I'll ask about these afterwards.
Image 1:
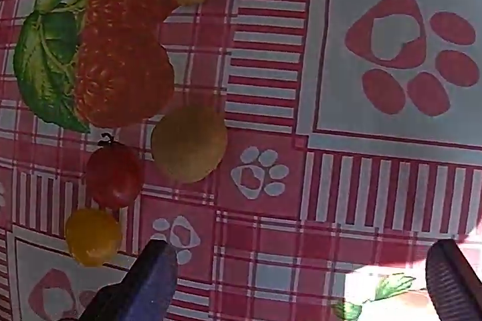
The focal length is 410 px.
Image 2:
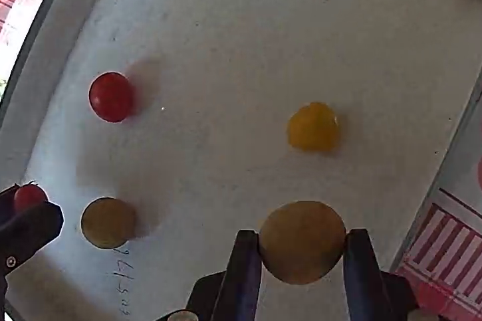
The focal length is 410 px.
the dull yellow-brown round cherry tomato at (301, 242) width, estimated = 2.4 centimetres
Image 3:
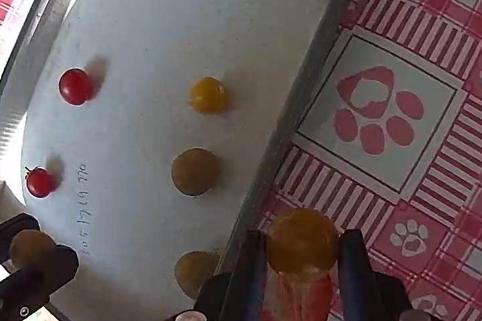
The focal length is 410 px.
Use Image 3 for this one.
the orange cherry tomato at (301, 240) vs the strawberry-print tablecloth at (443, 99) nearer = the orange cherry tomato
